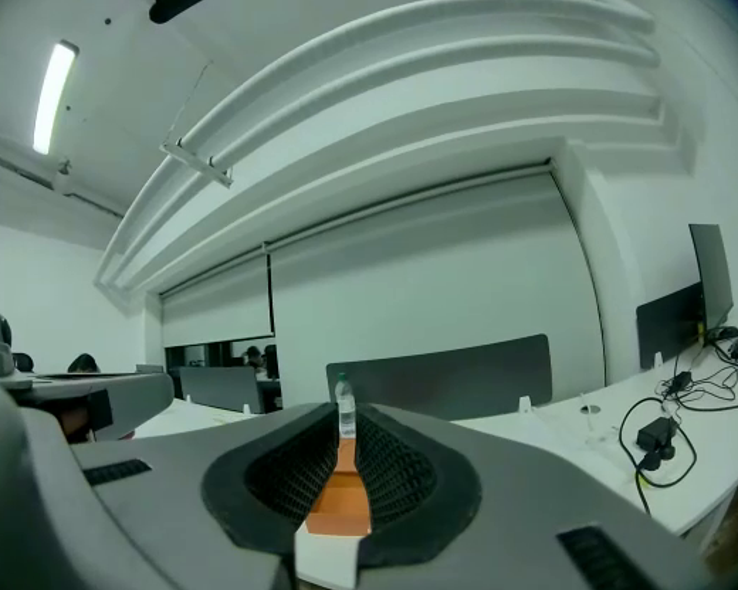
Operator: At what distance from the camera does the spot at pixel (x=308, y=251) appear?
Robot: Approximately 1300 millimeters
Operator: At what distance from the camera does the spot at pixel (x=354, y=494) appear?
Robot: Approximately 375 millimeters
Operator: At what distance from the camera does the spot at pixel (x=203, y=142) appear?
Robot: Approximately 726 millimeters
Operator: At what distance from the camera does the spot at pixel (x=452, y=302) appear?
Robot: Approximately 1000 millimeters
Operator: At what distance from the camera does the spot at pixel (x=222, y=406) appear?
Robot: Approximately 1031 millimeters
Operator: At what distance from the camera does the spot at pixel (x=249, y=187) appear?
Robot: Approximately 1120 millimeters
